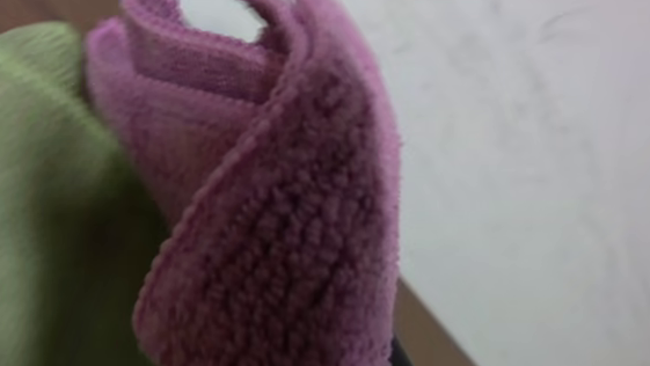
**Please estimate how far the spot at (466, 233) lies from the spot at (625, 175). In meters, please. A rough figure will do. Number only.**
0.12

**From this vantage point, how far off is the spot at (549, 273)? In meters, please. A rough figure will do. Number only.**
0.31

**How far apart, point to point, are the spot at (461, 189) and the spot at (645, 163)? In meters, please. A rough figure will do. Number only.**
0.12

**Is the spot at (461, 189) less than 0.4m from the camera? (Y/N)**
Y

